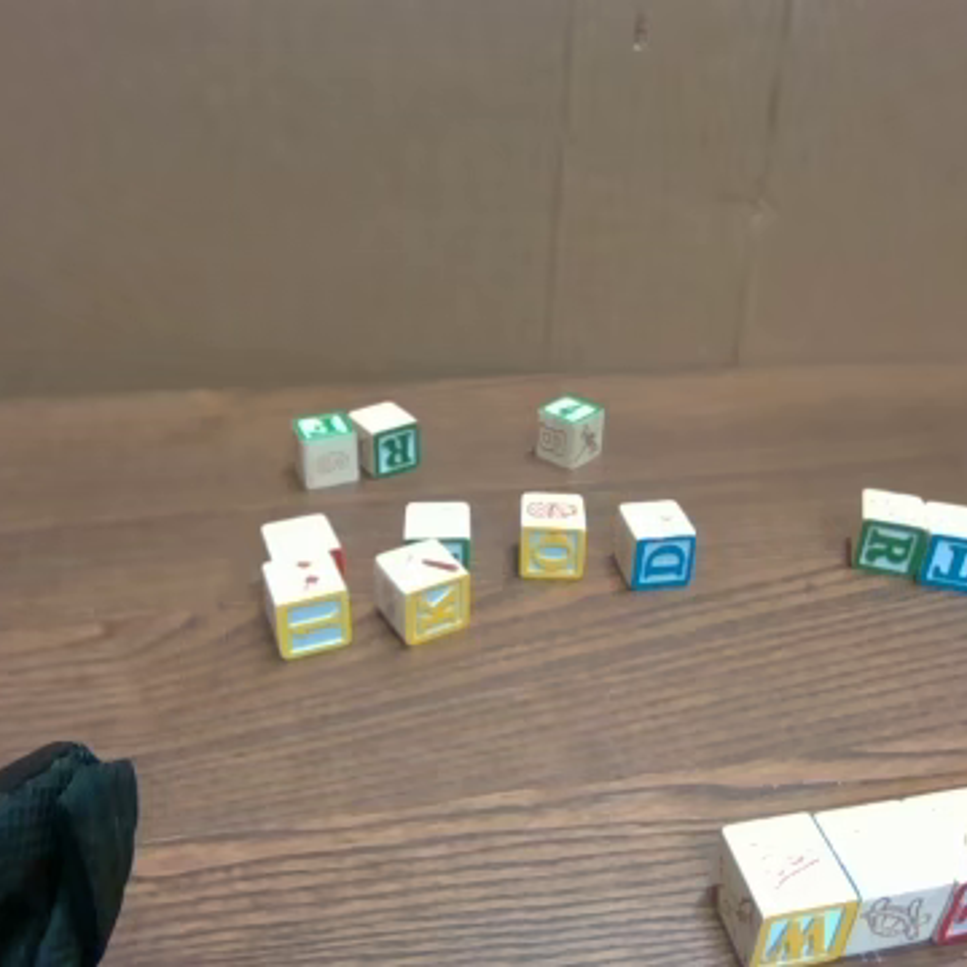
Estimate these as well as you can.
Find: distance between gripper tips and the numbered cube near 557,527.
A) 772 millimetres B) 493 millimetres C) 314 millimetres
C
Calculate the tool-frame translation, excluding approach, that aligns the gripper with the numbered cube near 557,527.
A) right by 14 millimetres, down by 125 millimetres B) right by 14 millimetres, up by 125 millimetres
A
